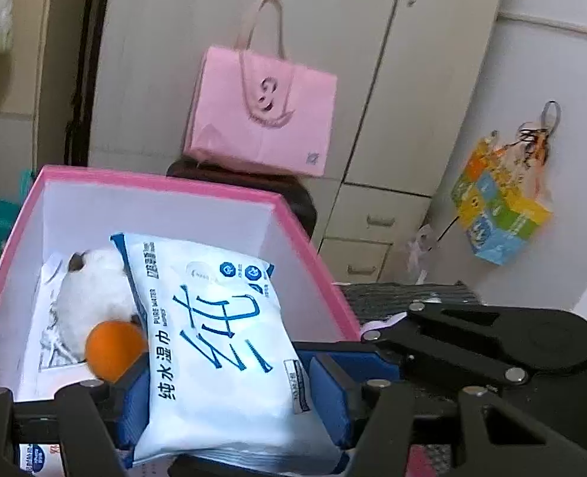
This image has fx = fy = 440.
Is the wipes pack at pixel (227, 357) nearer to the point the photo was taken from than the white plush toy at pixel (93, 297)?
yes
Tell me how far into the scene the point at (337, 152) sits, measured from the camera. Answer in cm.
about 120.5 centimetres
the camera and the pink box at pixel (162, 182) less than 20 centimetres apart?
no
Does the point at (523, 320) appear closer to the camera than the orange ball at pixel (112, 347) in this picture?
yes
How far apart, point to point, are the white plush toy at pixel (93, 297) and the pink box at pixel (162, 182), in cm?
about 11.5 centimetres
